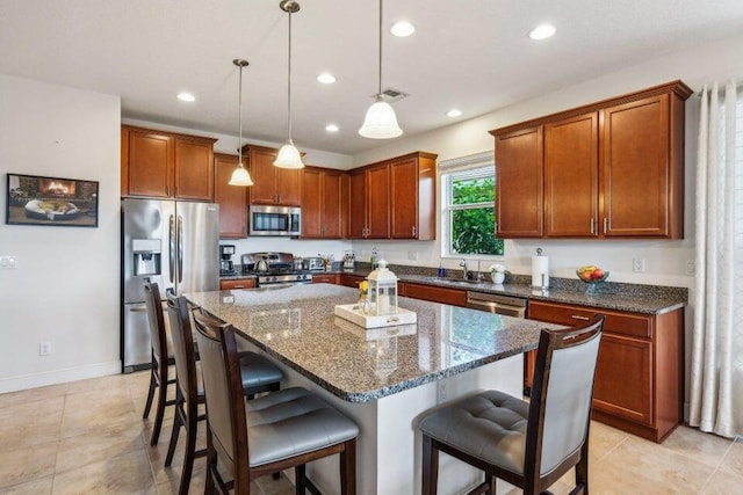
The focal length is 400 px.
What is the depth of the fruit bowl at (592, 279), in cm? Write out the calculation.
Opposite edges: (575, 273), (609, 273)
Real size ≈ 26.9 cm
Apparent size = 609 − 575 = 34 px
Depth = focal length × real size / apparent size = 400 × 26.9 / 34 = 316.5 cm
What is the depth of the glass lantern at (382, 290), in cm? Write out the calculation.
Opposite edges: (381, 259), (381, 315)
Real size ≈ 28.6 cm
Apparent size = 315 − 259 = 56 px
Depth = focal length × real size / apparent size = 400 × 28.6 / 56 = 204.3 cm
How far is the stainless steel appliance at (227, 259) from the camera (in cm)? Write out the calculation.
Opposite edges: (227, 244), (227, 275)
Real size ≈ 40.4 cm
Apparent size = 275 − 244 = 31 px
Depth = focal length × real size / apparent size = 400 × 40.4 / 31 = 521.3 cm
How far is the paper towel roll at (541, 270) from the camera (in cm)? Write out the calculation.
Opposite edges: (540, 255), (540, 289)
Real size ≈ 30.6 cm
Apparent size = 289 − 255 = 34 px
Depth = focal length × real size / apparent size = 400 × 30.6 / 34 = 360.0 cm
